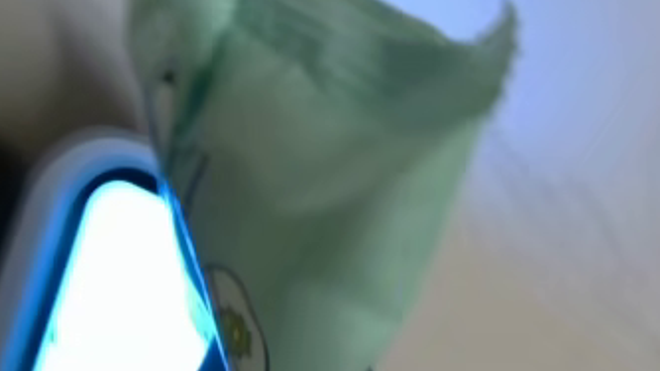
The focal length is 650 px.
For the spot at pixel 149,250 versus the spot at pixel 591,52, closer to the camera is the spot at pixel 149,250.
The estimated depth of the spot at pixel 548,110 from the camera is 207 mm.
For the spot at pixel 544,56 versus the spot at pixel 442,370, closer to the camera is the spot at pixel 544,56.
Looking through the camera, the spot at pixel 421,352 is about 317 mm away.
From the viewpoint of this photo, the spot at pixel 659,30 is 185 mm away.
